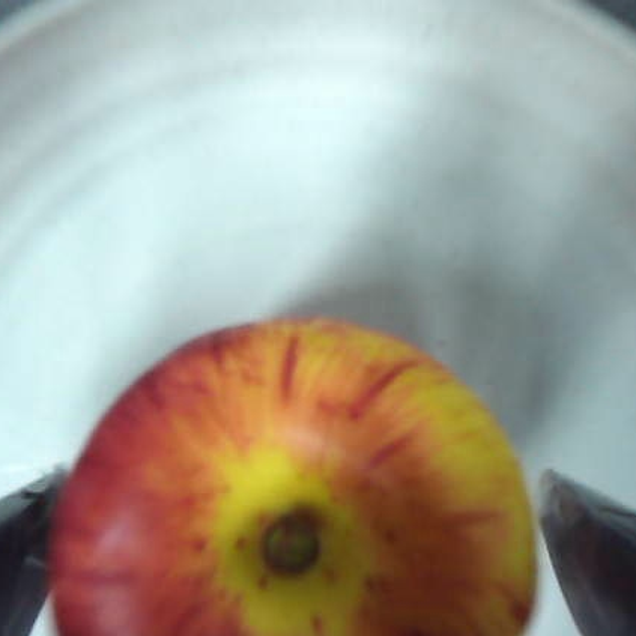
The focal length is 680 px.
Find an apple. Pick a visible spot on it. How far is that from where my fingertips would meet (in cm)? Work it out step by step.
Where the fingertips would meet: at (309, 489), depth ≈ 13.4 cm
Apple: at (299, 496), depth ≈ 8.5 cm
Ahead = object depth - fingertip depth = 8.5 - 13.4 = -4.9 cm
Right of the fingertips ≈ -0.1 cm
Down from the fingertips ≈ -0.9 cm
Total distance = √(ahead² + right² + down²) = √((-4.9)² + (-0.1)² + (-0.9)²) = 5.0 cm
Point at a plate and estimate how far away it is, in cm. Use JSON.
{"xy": [493, 184], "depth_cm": 13.9}
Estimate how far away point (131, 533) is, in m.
0.083
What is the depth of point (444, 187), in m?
0.140
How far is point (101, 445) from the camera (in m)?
0.089
